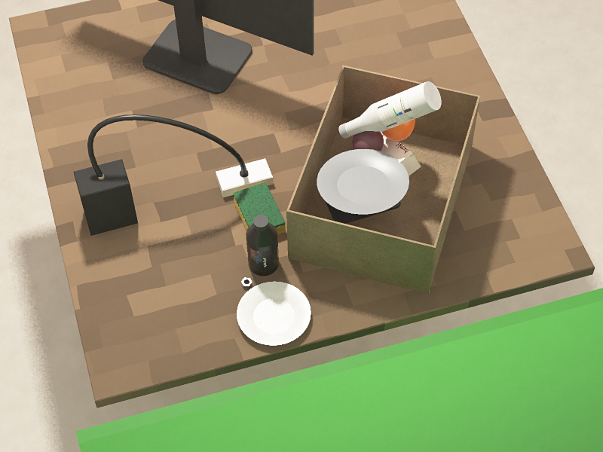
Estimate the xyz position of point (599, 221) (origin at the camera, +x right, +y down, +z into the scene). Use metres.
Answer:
(0.876, -0.012, 3.553)

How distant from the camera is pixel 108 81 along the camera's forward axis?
279.4 cm

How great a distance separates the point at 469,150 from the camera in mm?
2616

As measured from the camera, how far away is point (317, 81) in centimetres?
278.8

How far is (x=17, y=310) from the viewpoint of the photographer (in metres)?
3.400

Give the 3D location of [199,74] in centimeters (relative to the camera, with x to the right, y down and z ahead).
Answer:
(-23.6, -35.0, 279.1)

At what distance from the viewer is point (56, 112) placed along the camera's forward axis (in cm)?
274.2

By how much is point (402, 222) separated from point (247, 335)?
0.425 meters

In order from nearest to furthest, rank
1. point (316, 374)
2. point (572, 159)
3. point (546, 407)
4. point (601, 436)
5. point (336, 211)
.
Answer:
point (316, 374)
point (546, 407)
point (601, 436)
point (336, 211)
point (572, 159)

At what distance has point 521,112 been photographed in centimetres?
379.3

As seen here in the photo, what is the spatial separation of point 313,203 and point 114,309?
0.479m

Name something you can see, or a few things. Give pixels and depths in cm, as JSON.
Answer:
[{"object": "monitor", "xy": [221, 52], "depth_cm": 282.9}, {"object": "bottle", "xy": [395, 110], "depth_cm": 242.7}]

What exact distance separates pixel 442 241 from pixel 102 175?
2.309 feet

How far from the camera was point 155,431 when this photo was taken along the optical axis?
1.745m

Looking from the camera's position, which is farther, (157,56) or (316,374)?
(157,56)

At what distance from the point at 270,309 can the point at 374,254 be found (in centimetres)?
23.8

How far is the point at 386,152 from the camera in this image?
2.544m

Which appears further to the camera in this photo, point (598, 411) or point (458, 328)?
point (598, 411)
